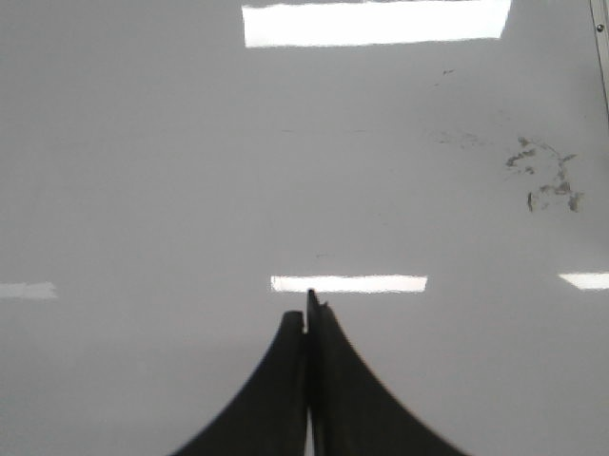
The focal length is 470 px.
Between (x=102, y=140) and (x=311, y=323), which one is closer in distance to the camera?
(x=311, y=323)

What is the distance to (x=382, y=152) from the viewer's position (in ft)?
1.17

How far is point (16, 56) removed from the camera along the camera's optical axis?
14.89 inches

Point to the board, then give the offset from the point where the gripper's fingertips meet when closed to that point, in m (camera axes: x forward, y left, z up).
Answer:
(144, 171), offset (0.243, 0.123, 0.067)

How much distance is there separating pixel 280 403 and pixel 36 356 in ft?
1.07

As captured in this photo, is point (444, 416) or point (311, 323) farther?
point (444, 416)

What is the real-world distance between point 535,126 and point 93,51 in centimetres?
34.9

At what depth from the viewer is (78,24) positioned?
38.2cm

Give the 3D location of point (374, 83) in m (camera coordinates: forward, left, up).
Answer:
(0.368, -0.057, 0.105)

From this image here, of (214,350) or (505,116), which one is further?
(505,116)

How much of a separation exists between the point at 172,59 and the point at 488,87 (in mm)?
248

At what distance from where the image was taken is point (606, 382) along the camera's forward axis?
32.0 centimetres

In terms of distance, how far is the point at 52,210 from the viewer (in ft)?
1.17

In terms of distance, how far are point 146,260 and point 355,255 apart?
0.504ft

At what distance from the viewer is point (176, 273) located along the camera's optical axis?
1.126 feet

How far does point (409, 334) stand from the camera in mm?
331

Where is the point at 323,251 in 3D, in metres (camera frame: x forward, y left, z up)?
(0.344, -0.016, -0.025)

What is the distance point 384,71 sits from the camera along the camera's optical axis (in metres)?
0.37
